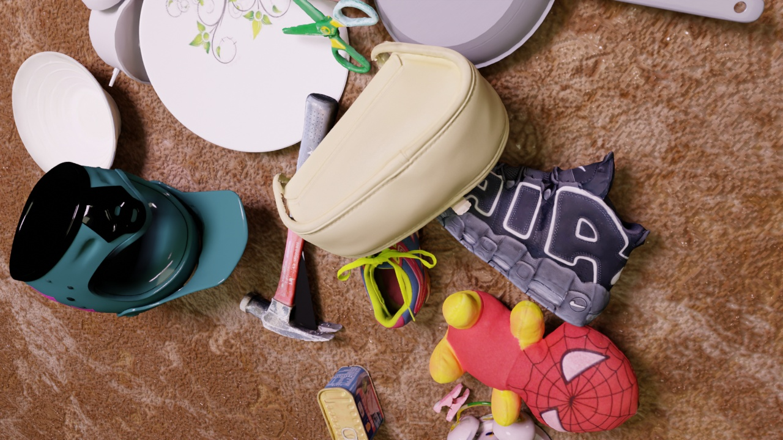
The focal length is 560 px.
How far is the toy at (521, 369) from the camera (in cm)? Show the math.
Edges: (431, 354), (638, 395)
Actual size ≈ 22.6 cm
Size in pixels = sqrt((638 - 431)^2 + (395 - 354)^2) = 211 px
Depth = focal length * actual size / size in pixels = 560 * 22.6 / 211 = 60.0 cm
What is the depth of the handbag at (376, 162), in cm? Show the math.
Edges: (471, 62), (325, 251)
Actual size ≈ 22.9 cm
Size in pixels = sqrt((471 - 325)^2 + (251 - 62)^2) = 239 px
Depth = focal length * actual size / size in pixels = 560 * 22.9 / 239 = 53.7 cm
